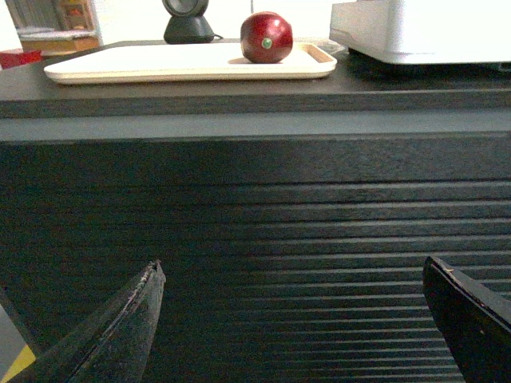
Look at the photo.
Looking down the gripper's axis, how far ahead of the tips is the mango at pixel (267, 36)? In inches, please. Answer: 12.0
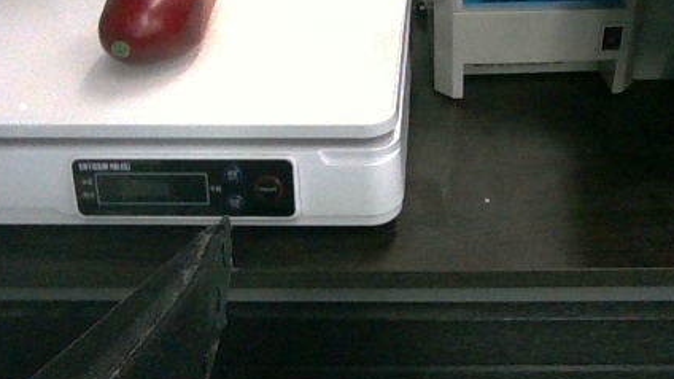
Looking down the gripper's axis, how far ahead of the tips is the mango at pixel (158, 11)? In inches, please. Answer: 11.5
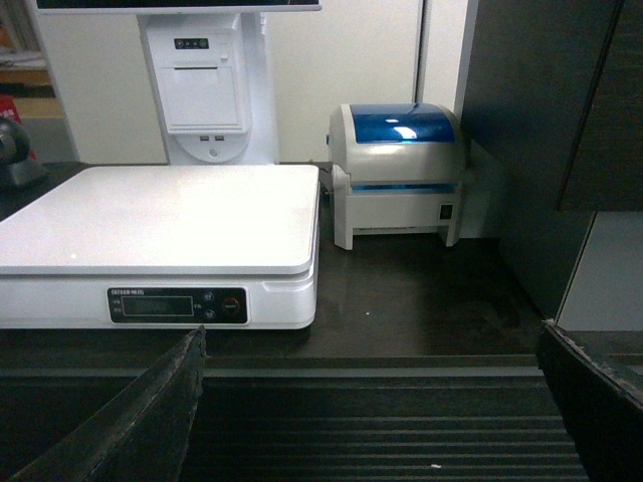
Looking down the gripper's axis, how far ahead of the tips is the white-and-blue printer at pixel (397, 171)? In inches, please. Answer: 16.2
